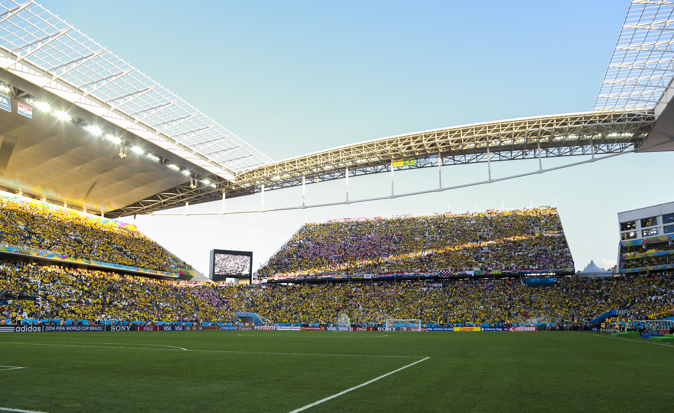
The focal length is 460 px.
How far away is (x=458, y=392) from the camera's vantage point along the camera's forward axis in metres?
6.95

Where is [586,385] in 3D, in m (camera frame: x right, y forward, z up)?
(4.26, 7.83, -3.06)

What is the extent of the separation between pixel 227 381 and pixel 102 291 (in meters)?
41.5

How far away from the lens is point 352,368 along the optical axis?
408 inches

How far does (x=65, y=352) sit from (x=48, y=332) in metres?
20.8

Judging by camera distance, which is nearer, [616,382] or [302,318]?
[616,382]

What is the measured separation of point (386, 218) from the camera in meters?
67.7

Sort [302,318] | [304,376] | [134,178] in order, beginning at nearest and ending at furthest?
[304,376] < [134,178] < [302,318]

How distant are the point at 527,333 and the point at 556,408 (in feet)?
101

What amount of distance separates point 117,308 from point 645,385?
43854 mm

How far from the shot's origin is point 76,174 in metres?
40.2

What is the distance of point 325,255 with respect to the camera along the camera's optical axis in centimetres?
6248

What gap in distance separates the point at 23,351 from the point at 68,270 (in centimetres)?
3422

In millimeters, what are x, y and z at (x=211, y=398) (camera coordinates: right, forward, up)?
(-1710, 6281, -2614)

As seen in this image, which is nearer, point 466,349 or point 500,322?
point 466,349

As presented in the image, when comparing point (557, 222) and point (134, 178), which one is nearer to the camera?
point (134, 178)

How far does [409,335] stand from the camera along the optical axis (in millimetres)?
32309

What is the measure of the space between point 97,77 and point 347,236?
142 ft

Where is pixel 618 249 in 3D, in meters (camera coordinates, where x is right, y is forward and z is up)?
(31.11, 50.67, -4.75)

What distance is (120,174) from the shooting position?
4042cm

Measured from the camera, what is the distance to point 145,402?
19.6ft

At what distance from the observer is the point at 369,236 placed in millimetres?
64155

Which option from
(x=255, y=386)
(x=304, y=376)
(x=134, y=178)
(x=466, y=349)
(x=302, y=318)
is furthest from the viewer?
(x=302, y=318)
